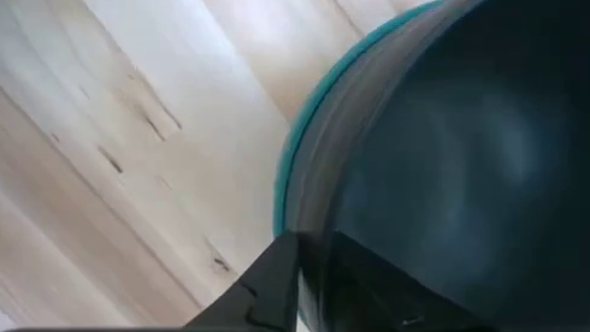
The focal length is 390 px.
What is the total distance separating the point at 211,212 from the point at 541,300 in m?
0.15

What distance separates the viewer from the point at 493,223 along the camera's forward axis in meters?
0.16

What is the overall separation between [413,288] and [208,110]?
0.14 metres

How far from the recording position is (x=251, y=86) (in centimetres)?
19.4

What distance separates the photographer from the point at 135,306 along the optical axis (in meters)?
0.20

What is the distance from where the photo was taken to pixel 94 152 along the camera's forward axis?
183 mm

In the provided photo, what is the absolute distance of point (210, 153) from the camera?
195mm

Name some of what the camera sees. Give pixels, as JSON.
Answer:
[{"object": "teal-green bowl", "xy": [284, 178]}]

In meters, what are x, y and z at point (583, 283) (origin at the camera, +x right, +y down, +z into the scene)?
(0.109, 0.044, 0.151)

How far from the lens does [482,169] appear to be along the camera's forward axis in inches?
6.36

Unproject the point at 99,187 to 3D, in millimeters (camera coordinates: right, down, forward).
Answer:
(-97, 10, 186)

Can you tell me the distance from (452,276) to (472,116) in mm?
64

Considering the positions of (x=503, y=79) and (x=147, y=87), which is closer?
(x=503, y=79)

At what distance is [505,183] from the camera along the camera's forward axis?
0.533 feet

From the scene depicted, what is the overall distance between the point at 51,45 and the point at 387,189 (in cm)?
16.1

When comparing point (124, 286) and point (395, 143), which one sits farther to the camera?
point (124, 286)

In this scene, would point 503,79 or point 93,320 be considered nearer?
point 503,79

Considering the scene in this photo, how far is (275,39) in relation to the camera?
0.630ft
